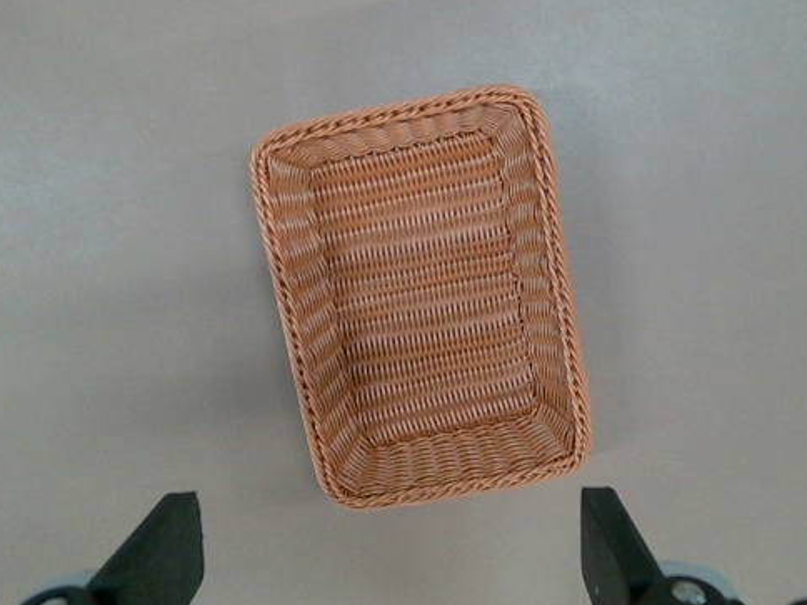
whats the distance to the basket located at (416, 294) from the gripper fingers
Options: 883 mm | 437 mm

437 mm

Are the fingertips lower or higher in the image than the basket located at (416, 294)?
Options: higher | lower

lower

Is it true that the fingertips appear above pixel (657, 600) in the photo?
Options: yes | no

yes

